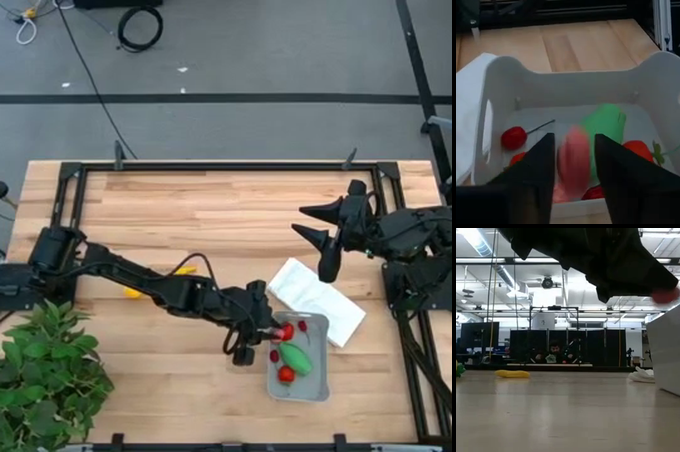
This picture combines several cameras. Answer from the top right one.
(1) For alignment with the stem at pixel 540,126, what lateral step should the arm take? Roughly is fine.
Solution: 1 inch to the left
(2) how much further does the gripper need to advance to be level with the stem at pixel 540,126
Roughly is fine.
Solution: 5 inches
